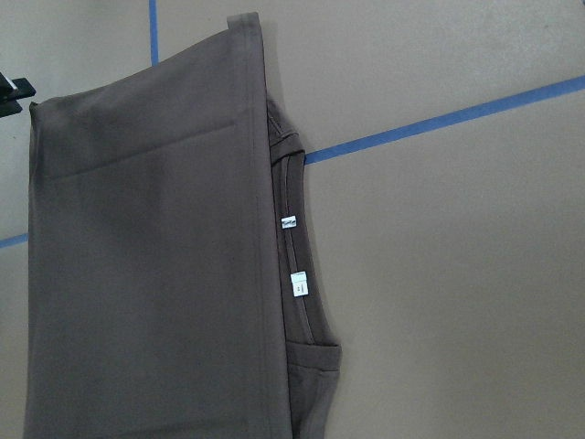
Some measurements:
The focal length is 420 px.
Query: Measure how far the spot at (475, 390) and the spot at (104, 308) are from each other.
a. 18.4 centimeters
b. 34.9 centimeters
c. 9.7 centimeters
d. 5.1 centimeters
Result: b
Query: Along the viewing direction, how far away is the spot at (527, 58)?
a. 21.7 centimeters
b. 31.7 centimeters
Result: b
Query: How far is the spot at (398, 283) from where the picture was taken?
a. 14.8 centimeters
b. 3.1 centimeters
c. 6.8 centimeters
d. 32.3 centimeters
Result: d
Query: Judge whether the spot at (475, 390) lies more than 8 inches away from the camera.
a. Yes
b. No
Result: a
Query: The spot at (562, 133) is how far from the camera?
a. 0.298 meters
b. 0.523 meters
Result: a
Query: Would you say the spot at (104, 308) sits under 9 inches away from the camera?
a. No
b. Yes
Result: a
